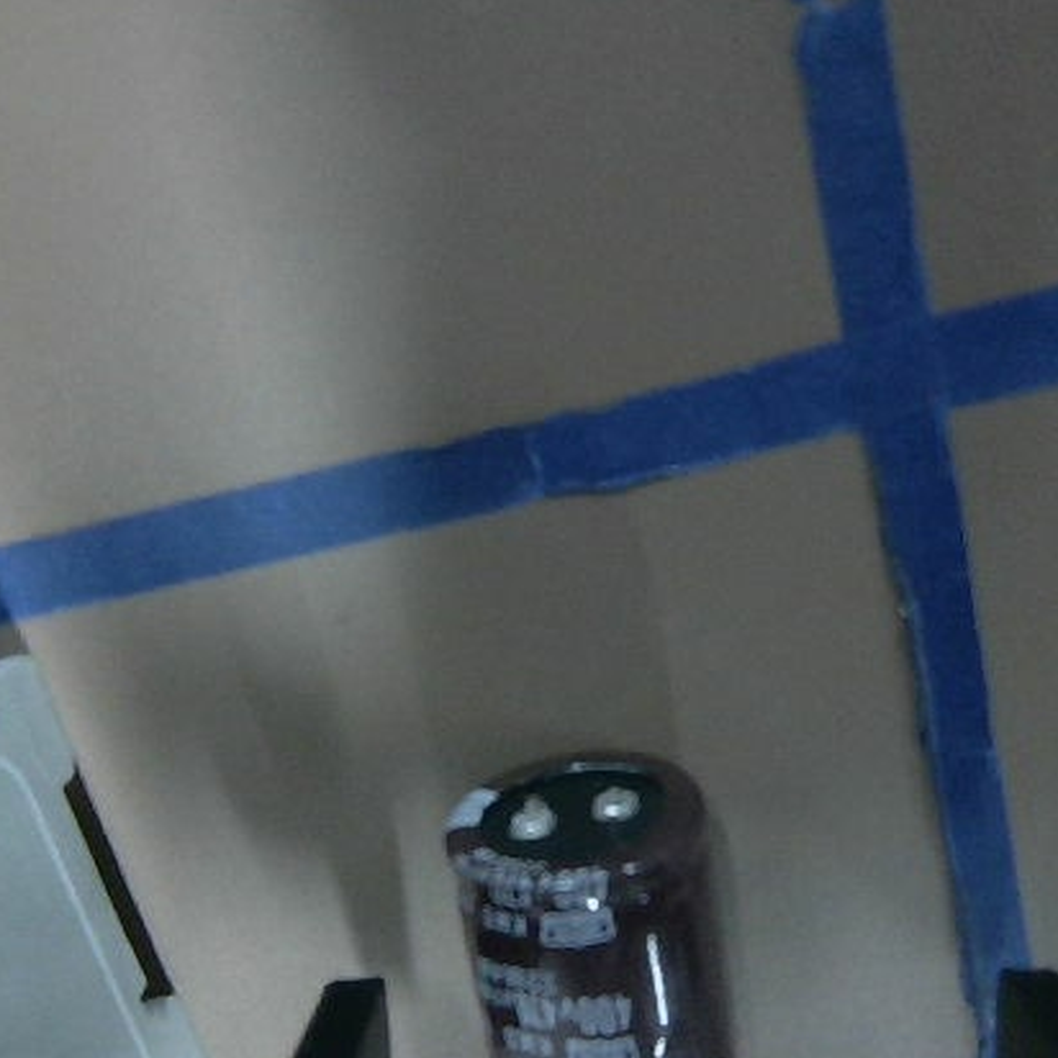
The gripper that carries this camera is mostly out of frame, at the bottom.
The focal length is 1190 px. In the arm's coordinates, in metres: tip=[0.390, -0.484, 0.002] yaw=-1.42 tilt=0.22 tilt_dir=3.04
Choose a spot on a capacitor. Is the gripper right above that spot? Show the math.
Capacitor: at (576, 851)
Spot straight below the gripper: (684, 1018)
Gap right in the image: about -0.014 m
Gap up in the image: about 0.037 m
Image right, in the arm's axes = (cos(yaw), sin(yaw)) = (cos(-1.42), sin(-1.42)) = (0.150, -0.989)
Image up, in the arm's axes = (-sin(yaw), cos(yaw)) = (0.989, 0.150)
Move = gap right * image right + gap up * image up = -0.014 * (0.150, -0.989) + 0.037 * (0.989, 0.150) = (0.034, 0.019) m
New position = tip + move = (0.390, -0.484) + (0.034, 0.019) = (0.424, -0.465) m
Distance to move = sqrt(0.034^2 + 0.019^2) = 0.039 m
Lined up (within 0.02 m)? 0.039 >= 0.02, so no
